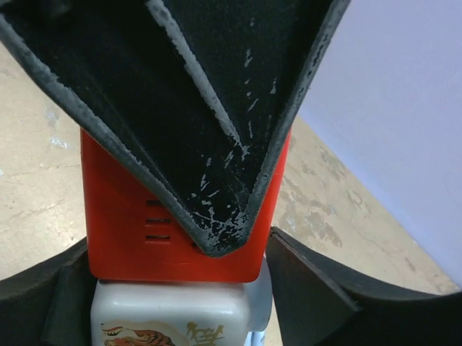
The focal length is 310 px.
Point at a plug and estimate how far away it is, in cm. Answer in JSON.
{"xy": [170, 317], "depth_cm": 9.7}
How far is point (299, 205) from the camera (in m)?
0.440
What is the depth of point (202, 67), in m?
0.058
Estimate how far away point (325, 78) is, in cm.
59.1
